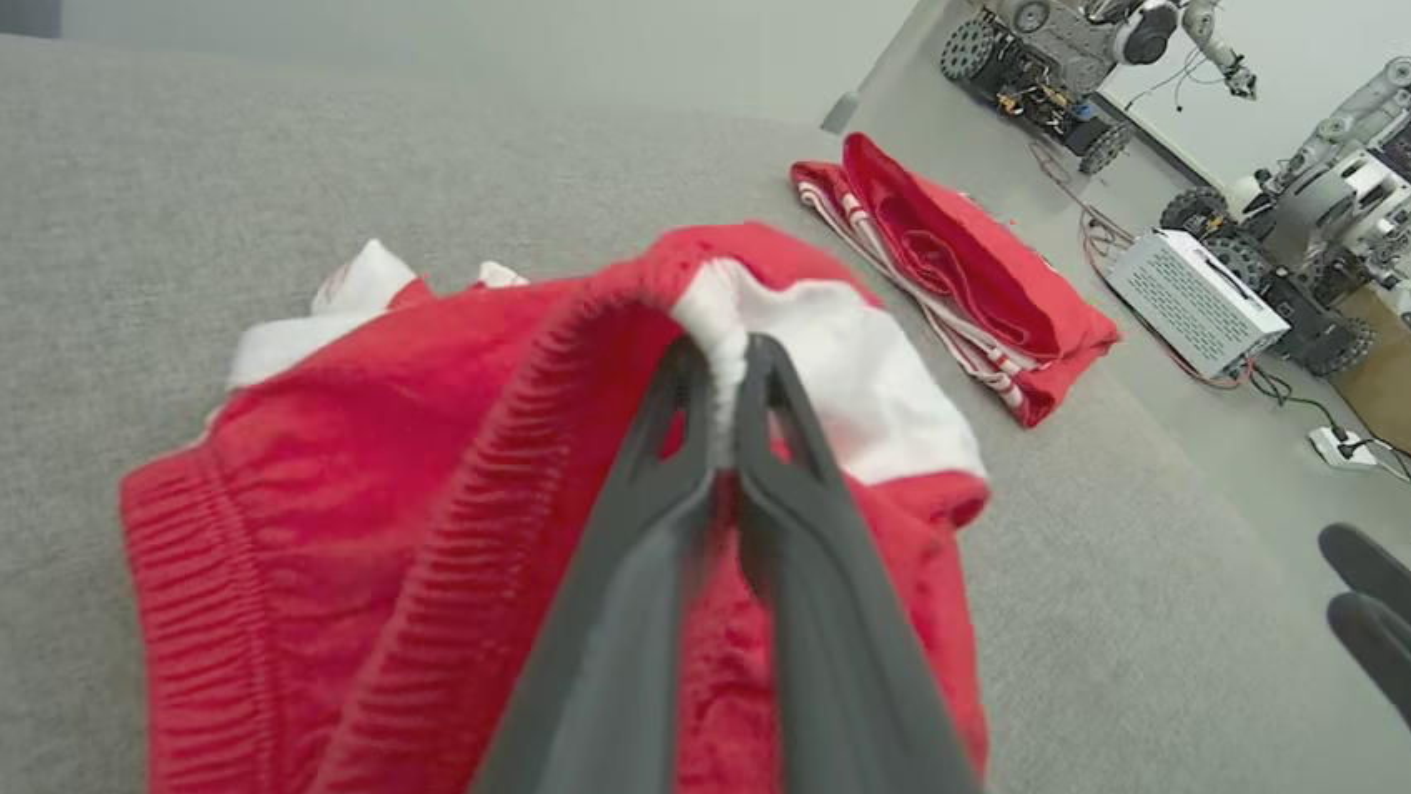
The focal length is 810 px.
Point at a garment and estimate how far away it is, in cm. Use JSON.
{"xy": [1019, 330], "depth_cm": 40.3}
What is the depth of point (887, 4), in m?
1.053
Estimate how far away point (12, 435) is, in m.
0.166
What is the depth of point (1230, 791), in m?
0.300
